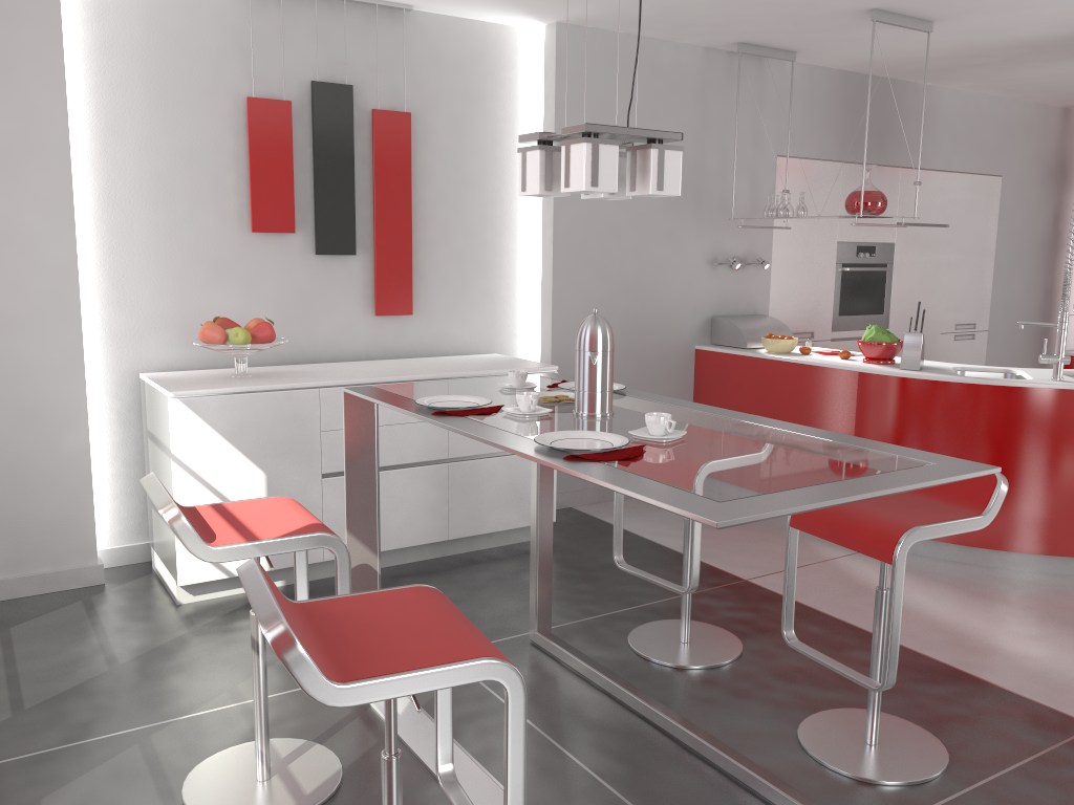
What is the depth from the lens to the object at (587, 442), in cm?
210.1
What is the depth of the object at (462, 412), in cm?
249.5
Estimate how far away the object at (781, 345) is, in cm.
526.4
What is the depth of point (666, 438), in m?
2.199
